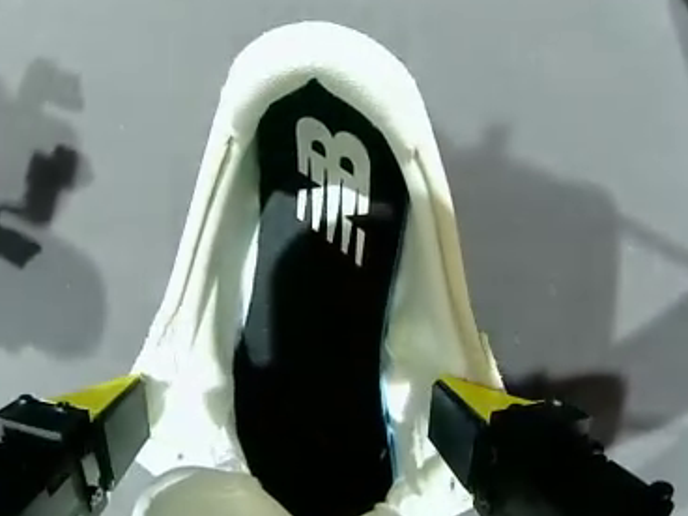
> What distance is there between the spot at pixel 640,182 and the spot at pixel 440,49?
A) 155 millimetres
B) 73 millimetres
A) 155 millimetres
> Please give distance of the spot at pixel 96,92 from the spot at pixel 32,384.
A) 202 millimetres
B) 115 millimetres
A) 202 millimetres
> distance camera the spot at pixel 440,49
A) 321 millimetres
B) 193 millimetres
B) 193 millimetres
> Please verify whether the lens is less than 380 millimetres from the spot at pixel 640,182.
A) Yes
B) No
A) Yes
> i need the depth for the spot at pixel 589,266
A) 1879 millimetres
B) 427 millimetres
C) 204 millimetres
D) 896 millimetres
C) 204 millimetres
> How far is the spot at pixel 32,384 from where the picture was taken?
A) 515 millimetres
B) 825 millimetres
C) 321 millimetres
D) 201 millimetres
D) 201 millimetres
